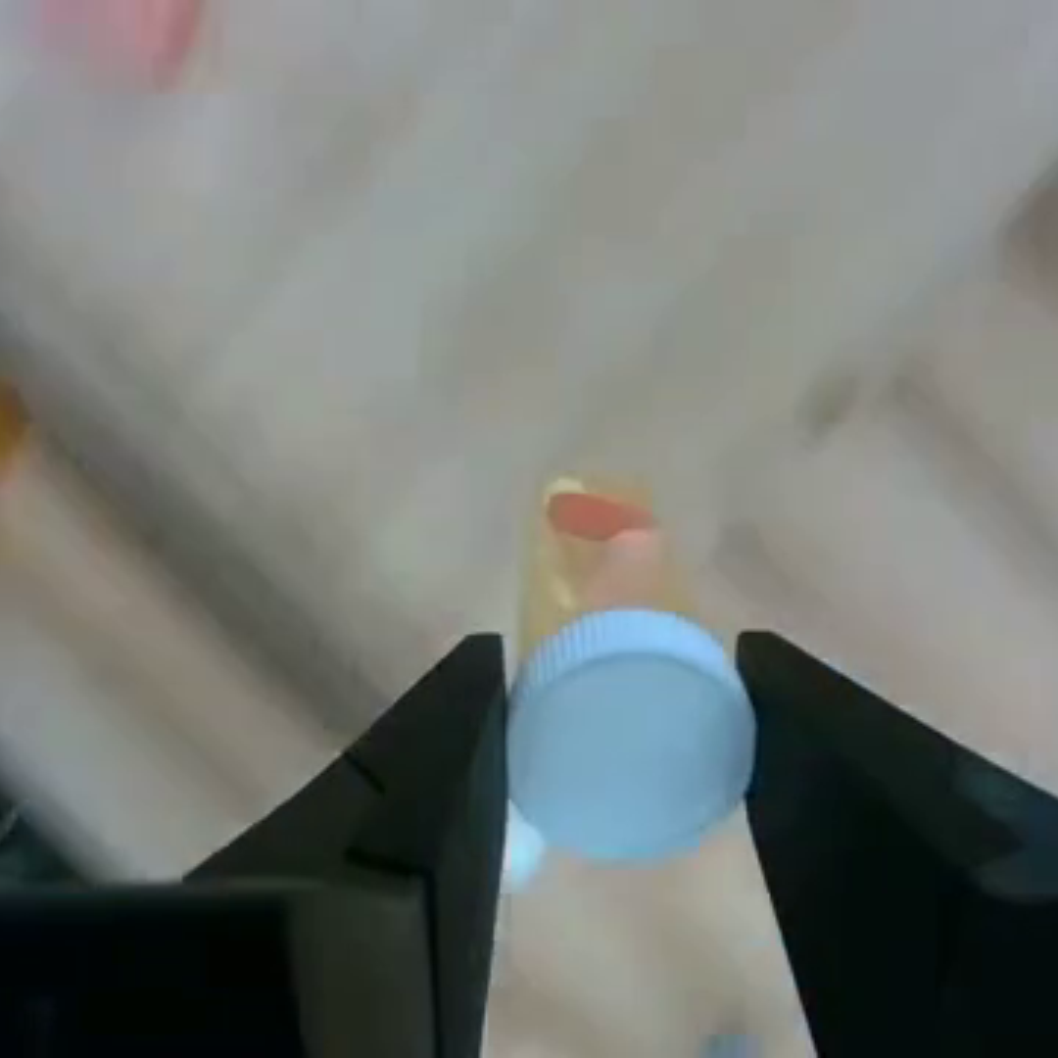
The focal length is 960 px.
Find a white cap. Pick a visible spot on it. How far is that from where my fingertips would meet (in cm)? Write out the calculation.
Where the fingertips would meet: at (646, 685), depth ≈ 10.9 cm
White cap: at (633, 715), depth ≈ 9.6 cm
Forward = object depth − fingertip depth = 9.6 − 10.9 = -1.3 cm
Right of the fingertips ≈ -0.3 cm
Down from the fingertips ≈ 0.1 cm
Straight-line distance = √(forward² + right² + down²) = √((-1.3)² + (-0.3)² + 0.1²) = 1.3 cm
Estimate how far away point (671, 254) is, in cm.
20.5
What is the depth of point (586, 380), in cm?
21.4
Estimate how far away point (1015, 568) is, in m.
0.346
